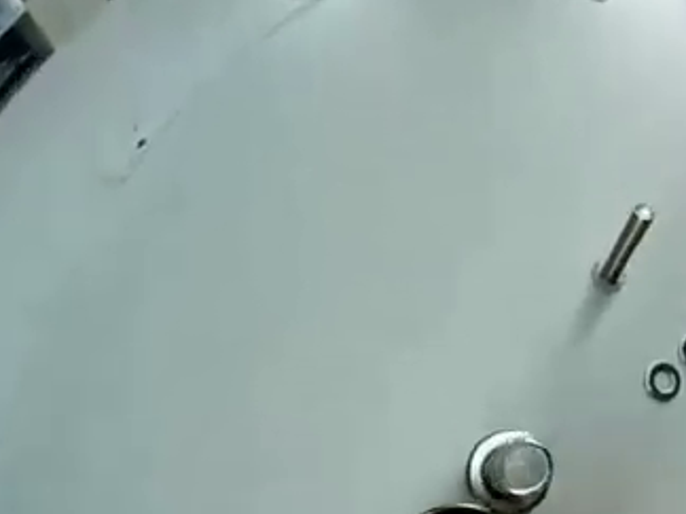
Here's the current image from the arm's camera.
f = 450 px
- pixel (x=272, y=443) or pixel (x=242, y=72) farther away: Pixel (x=242, y=72).
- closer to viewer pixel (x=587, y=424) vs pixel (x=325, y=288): Pixel (x=587, y=424).
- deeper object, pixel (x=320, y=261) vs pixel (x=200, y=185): Pixel (x=200, y=185).
